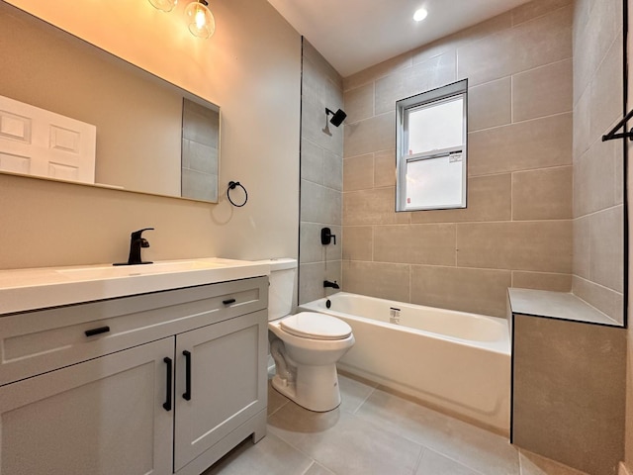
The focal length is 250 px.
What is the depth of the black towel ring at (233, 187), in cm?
171.4
